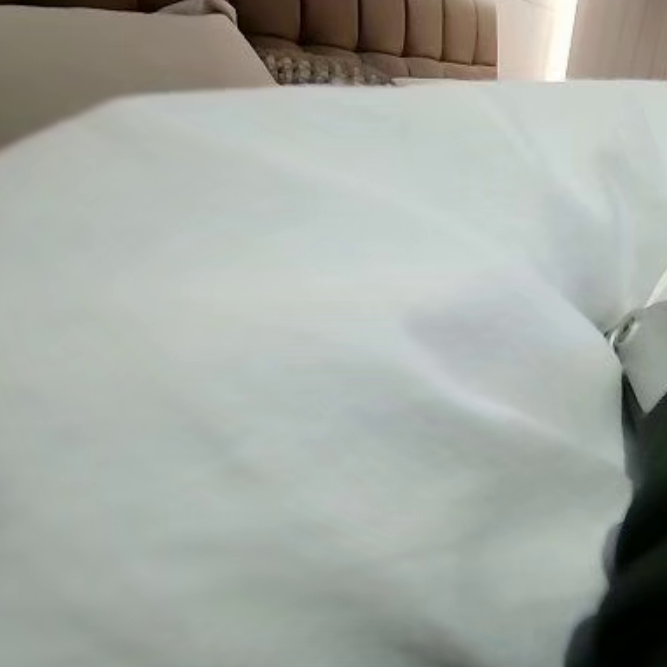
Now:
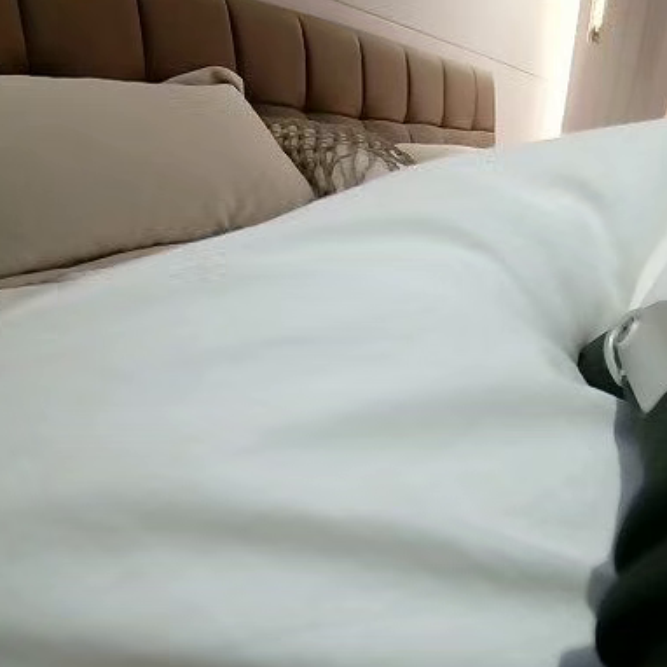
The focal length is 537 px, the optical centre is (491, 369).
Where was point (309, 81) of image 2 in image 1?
[304, 11]
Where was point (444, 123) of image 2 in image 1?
[443, 56]
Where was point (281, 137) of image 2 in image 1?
[276, 69]
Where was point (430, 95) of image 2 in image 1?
[429, 26]
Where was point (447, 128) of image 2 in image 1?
[447, 62]
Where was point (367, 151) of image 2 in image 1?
[363, 84]
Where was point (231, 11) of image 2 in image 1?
out of view
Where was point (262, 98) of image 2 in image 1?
[256, 29]
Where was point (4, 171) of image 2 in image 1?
[2, 103]
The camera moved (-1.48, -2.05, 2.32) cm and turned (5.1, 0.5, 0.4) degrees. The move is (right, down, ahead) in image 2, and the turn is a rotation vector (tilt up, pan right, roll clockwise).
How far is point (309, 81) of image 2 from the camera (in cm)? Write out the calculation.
In image 1: (304, 11)
Lens distortion: small
Corrected for the turn = (304, 11) rotated by (-5.1, -0.5, -0.4) degrees = (306, 77)
Parallax in y = 77 - 81 = -4 px, too small to triangulate
Depth ≈ 127.7 cm
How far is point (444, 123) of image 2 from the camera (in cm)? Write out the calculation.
In image 1: (443, 56)
Lens distortion: small
Corrected for the turn = (443, 56) rotated by (-5.1, -0.5, -0.4) degrees = (439, 117)
Parallax in y = 117 - 123 = -6 px, too small to triangulate
Depth ≈ 172.9 cm
